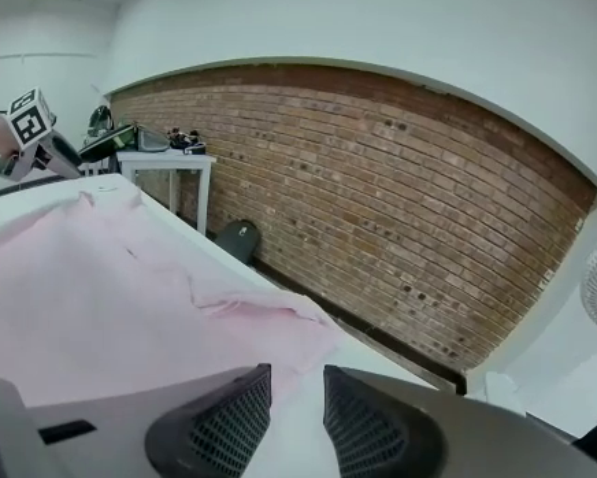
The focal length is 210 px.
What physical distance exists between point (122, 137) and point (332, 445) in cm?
152.5

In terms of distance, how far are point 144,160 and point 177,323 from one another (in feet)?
3.956

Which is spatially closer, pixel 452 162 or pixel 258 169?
pixel 452 162

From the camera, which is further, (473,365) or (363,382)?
(473,365)

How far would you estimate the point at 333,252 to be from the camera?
1.251m

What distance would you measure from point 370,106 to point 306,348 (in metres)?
1.165

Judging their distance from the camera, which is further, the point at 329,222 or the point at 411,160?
the point at 329,222

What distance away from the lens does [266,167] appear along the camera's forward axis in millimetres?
1341

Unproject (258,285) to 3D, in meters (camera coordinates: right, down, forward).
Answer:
(-0.052, 0.060, 0.257)

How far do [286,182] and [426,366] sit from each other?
58.99 inches

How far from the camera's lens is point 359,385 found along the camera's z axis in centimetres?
7.2

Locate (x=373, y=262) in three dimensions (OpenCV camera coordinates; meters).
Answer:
(0.429, 0.128, 1.142)

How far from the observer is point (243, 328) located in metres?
0.185

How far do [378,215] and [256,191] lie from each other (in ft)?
2.698

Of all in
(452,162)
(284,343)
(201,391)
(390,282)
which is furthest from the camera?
(390,282)

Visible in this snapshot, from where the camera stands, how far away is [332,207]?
119.1 cm

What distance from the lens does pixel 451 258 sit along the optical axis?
36.53 inches

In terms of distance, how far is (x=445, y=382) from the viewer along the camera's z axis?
3.224 ft

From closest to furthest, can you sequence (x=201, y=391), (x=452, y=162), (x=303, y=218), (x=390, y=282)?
(x=201, y=391) < (x=452, y=162) < (x=390, y=282) < (x=303, y=218)

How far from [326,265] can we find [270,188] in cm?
62.5

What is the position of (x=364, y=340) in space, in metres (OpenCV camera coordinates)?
(0.433, 0.642, 1.190)

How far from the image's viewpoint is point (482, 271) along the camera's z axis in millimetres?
852

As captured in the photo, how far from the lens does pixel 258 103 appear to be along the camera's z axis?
4.111 ft
